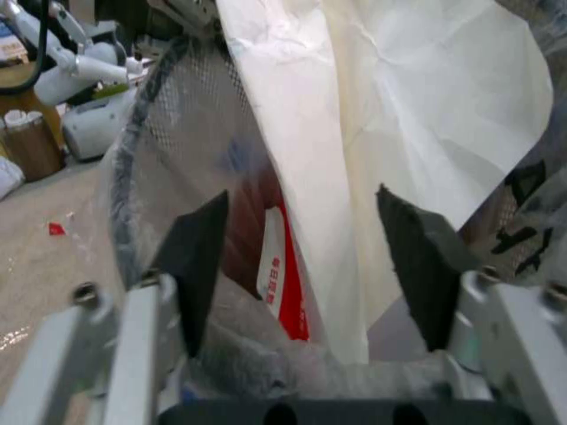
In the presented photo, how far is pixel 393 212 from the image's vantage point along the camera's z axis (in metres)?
0.12

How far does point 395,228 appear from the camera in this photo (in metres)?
0.12

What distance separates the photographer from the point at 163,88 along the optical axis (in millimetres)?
180

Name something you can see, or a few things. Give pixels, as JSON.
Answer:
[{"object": "red wrapper", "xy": [289, 284]}]

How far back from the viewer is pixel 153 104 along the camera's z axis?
0.17 metres
